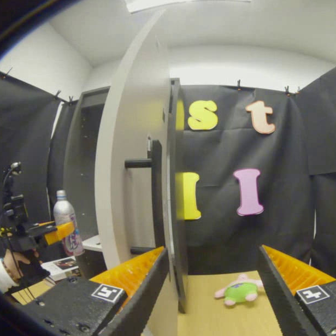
Input: Find the difference in distance from the camera, the spot at x=268, y=117 versus the spot at x=106, y=159.
(A) 40.9 centimeters
(B) 162.9 centimeters
(C) 325.0 centimeters
(D) 81.6 centimeters
Output: (D) 81.6 centimeters
Input: Of the spot at x=232, y=211 and the spot at x=80, y=266, which is a longer way from the camera?
(A) the spot at x=232, y=211
(B) the spot at x=80, y=266
Output: (A) the spot at x=232, y=211
Input: What distance separates the spot at x=80, y=266 from the spot at x=233, y=211?
(A) 83.2 centimeters
(B) 145.0 centimeters
(C) 252.7 centimeters
(D) 47.7 centimeters
Output: (A) 83.2 centimeters
Input: Say which is more distant from the camera: the spot at x=266, y=191 or the spot at x=79, y=160.
(A) the spot at x=266, y=191
(B) the spot at x=79, y=160
Output: (A) the spot at x=266, y=191
Input: How far apart are the spot at x=106, y=159 and the spot at x=268, y=117 in real space, point to point?
(A) 171.0 centimeters
(B) 74.4 centimeters
(C) 112.8 centimeters
Output: (C) 112.8 centimeters
Input: How far off is the spot at x=233, y=211 from whoever took this picture?
(A) 339.2 centimeters
(B) 174.6 centimeters
(C) 89.9 centimeters
(D) 659.1 centimeters
Output: (C) 89.9 centimeters
Input: How far is it from the spot at x=266, y=191 over to the spot at x=232, y=211?
(A) 6.7 centimeters
(B) 47.9 centimeters
(C) 24.9 centimeters
(D) 13.0 centimeters
Output: (C) 24.9 centimeters
